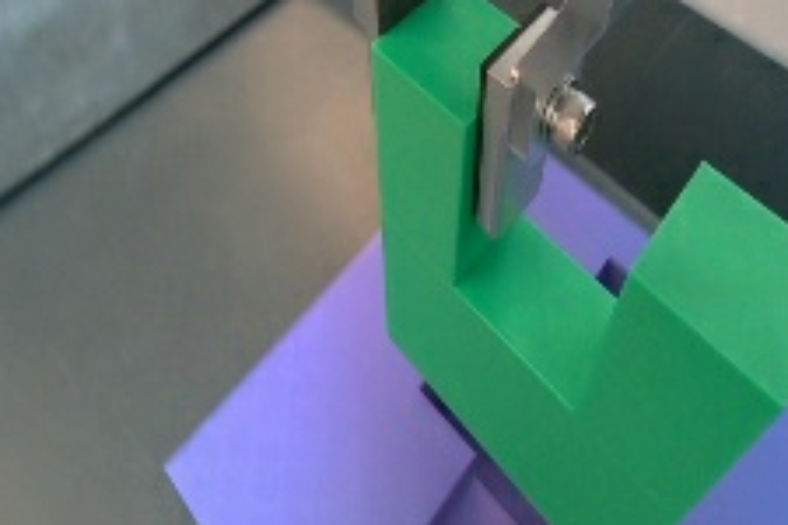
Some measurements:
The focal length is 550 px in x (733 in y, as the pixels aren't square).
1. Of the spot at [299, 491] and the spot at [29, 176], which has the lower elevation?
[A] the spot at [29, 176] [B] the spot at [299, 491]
[A]
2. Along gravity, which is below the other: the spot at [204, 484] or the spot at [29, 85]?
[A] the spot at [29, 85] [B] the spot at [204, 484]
[A]
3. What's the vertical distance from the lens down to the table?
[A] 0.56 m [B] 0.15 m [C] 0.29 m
[C]
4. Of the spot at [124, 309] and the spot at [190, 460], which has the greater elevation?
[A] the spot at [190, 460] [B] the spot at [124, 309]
[A]
